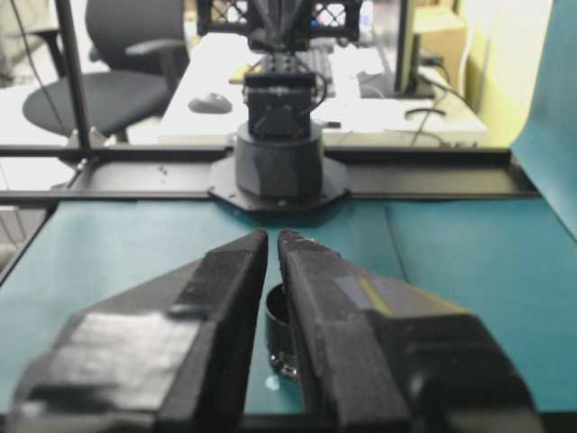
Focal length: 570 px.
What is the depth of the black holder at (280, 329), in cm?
51.2
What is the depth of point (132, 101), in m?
2.032
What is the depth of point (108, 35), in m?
2.272
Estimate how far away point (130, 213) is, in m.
0.791
